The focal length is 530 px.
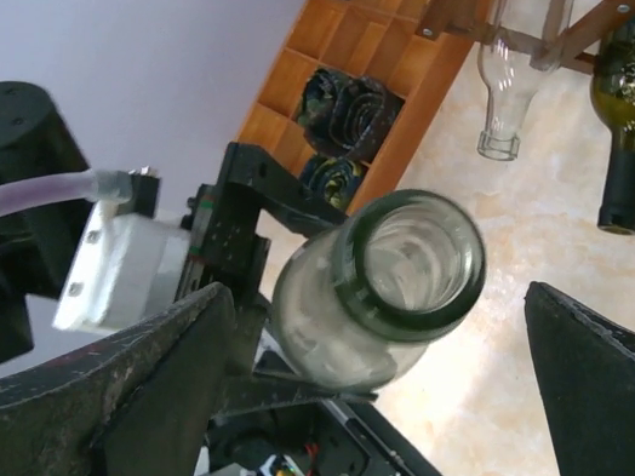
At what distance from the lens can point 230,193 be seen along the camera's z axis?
0.266m

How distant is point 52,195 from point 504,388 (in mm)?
405

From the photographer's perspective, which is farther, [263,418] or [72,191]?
[263,418]

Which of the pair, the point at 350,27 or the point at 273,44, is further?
the point at 273,44

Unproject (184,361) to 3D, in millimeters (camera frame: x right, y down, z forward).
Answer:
(-28, 26, 118)

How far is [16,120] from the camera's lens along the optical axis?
9.53 inches

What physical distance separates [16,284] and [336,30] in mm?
499

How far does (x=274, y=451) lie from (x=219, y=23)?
0.507 m

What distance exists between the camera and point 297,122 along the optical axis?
2.157 feet

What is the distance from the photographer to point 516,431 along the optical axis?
450 millimetres

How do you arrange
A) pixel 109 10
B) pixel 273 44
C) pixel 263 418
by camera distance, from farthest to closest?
1. pixel 273 44
2. pixel 109 10
3. pixel 263 418

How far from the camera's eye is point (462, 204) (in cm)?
53.5

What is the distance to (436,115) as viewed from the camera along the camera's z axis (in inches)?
22.93

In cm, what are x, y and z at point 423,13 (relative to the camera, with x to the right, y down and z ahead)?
(8.3, -17.5, 39.6)

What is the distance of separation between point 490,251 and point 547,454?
0.621 feet

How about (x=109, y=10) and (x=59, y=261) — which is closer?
(x=59, y=261)

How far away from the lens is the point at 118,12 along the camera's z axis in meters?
0.606

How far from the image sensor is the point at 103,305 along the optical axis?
7.95 inches

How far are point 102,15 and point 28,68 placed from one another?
0.095 meters

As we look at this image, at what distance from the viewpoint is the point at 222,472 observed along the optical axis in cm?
67.7

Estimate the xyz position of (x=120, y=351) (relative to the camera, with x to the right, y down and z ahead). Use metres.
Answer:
(-0.034, 0.020, 0.098)

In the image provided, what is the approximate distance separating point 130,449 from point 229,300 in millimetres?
58

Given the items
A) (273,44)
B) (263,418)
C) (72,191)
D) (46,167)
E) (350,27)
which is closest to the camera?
(72,191)
